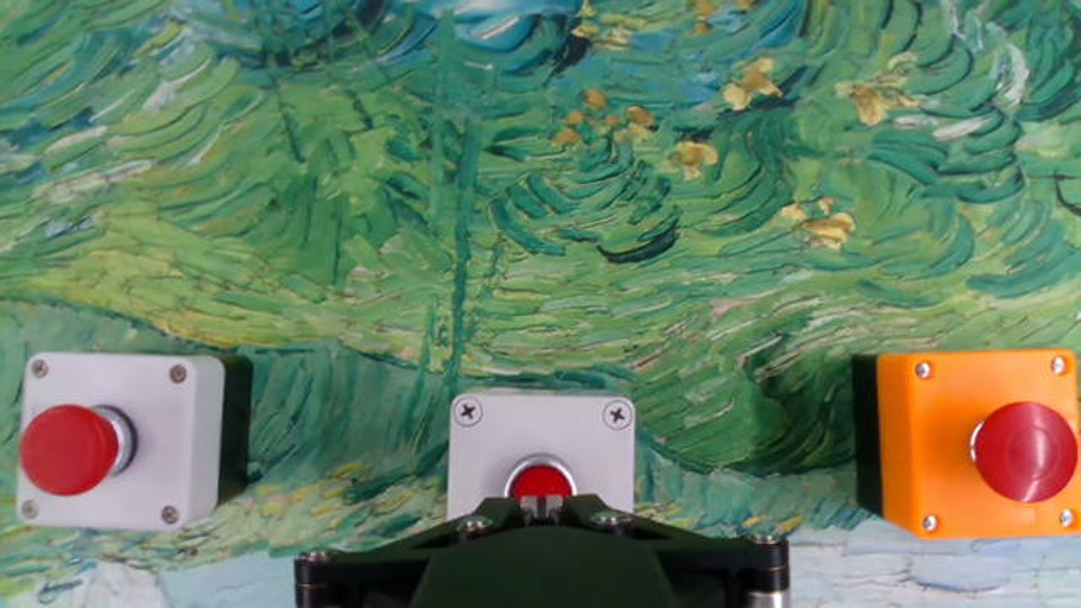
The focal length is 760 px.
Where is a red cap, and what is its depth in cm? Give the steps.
Location: (70, 446)
Edge pixels: (28, 424), (106, 476)
Size in pixels = sqrt((106 - 28)^2 + (476 - 424)^2) = 94 px
Actual size: about 3.5 cm
Depth = focal length * actual size / size in pixels = 760 * 3.5 / 94 = 28.3 cm
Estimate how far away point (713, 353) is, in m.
0.39
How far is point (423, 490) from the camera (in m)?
0.38
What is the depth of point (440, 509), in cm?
38.3
